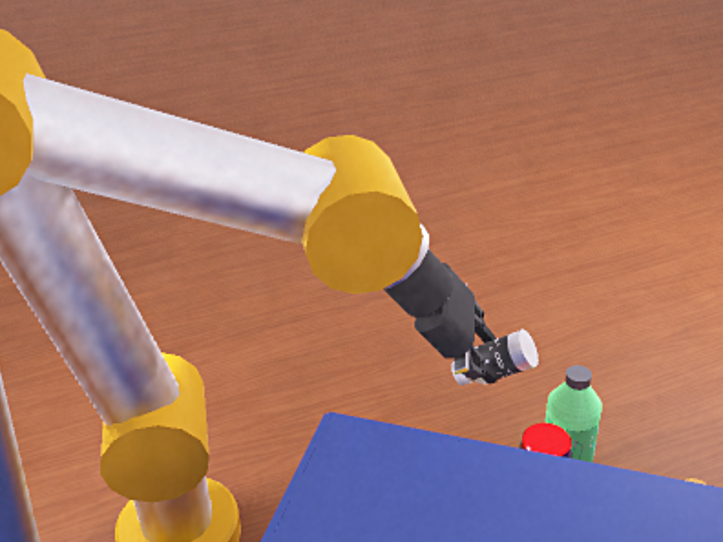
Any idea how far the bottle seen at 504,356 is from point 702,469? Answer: 0.354 m
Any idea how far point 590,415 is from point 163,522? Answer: 0.508 m
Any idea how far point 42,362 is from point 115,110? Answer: 0.712 m
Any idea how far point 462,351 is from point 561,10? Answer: 2.006 m
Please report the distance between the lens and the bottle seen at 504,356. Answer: 0.954 m
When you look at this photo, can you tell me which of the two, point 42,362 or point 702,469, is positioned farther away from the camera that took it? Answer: point 42,362
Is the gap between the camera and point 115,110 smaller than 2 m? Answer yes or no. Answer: yes
